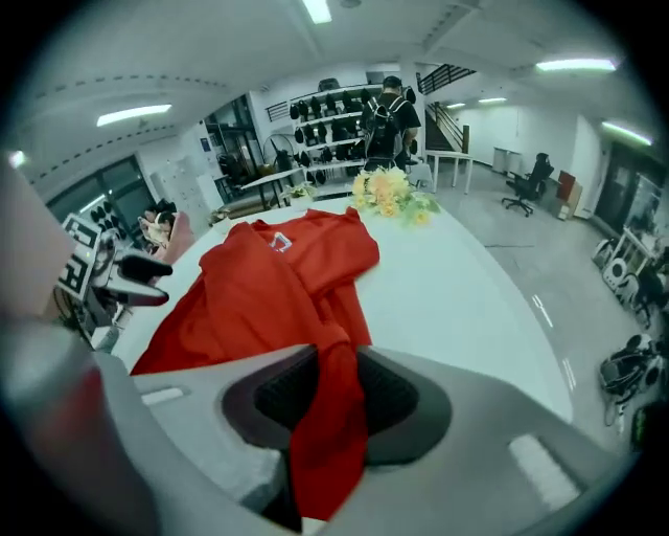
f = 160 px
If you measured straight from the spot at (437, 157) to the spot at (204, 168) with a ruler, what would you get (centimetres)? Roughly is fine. 554 centimetres
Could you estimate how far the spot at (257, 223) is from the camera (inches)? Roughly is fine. 15 inches
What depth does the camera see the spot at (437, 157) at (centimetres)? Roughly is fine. 215 centimetres
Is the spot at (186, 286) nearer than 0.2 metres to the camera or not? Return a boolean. false
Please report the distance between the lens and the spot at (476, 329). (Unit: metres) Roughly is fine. 0.13 metres
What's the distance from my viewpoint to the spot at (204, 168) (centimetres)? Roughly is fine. 317 centimetres
